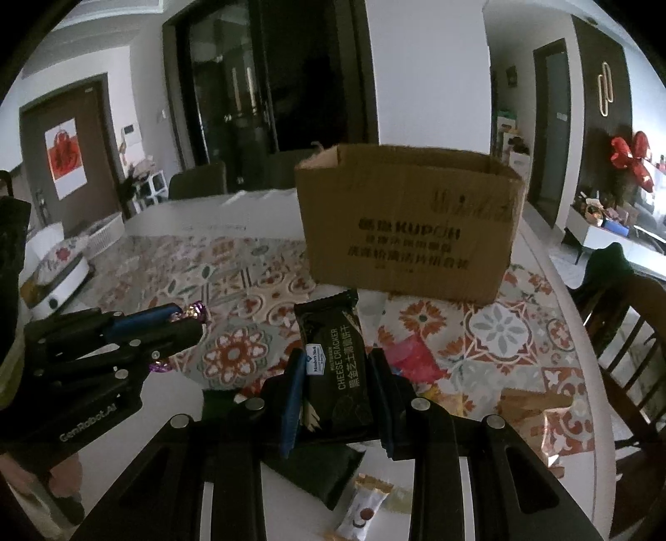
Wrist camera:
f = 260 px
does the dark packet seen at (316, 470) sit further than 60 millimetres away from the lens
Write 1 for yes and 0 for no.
1
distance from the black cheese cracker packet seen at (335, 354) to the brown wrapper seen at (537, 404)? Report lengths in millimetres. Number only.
165
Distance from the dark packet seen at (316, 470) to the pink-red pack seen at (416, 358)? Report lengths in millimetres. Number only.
121
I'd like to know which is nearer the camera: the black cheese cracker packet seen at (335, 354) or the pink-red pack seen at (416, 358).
black cheese cracker packet
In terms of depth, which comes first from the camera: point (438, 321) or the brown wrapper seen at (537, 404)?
brown wrapper seen at (537, 404)
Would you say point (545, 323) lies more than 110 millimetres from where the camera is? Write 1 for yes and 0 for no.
1
